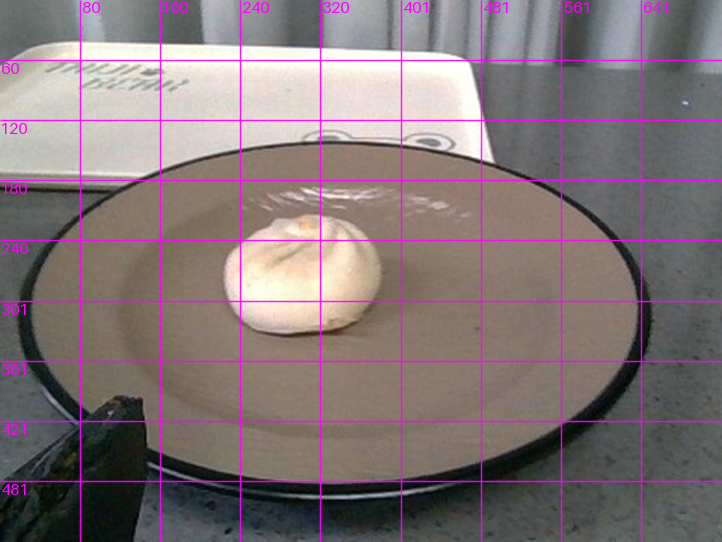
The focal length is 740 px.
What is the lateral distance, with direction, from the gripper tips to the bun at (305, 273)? left by 1.2 inches
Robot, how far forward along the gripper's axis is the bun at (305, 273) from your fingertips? 5.8 inches
